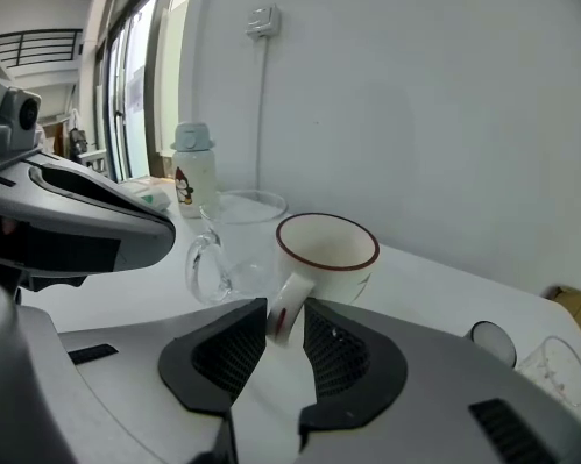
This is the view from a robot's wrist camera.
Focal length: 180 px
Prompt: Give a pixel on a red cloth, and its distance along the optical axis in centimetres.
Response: There isn't a red cloth in this view.

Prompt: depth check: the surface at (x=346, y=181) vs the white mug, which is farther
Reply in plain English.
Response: In this photo, of the surface at (x=346, y=181) and the white mug, the more distant one is the surface at (x=346, y=181).

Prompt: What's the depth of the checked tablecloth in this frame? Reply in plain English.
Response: I can't see the checked tablecloth here.

